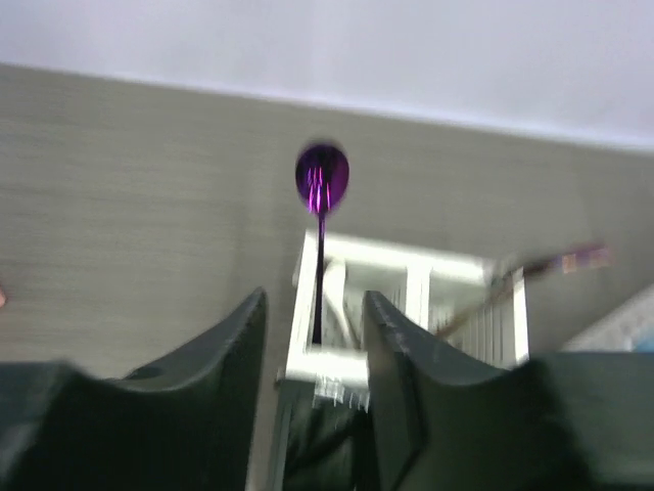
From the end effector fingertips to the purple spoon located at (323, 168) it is 15 centimetres.
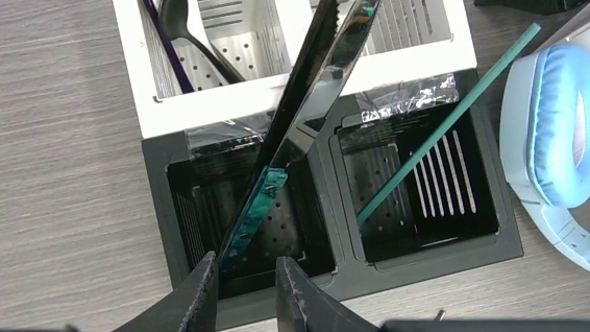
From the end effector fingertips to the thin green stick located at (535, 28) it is 17 centimetres.
